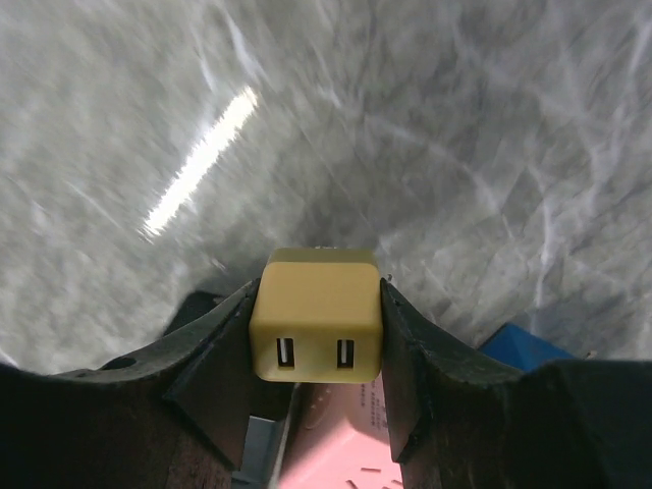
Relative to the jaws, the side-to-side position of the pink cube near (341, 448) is 0.3 inches to the right.
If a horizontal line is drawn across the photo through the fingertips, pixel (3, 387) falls below it.
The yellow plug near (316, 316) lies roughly 1.5 inches from the fingertips.
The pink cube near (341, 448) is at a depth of 5.9 inches.
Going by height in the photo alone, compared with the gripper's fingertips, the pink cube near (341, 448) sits lower.
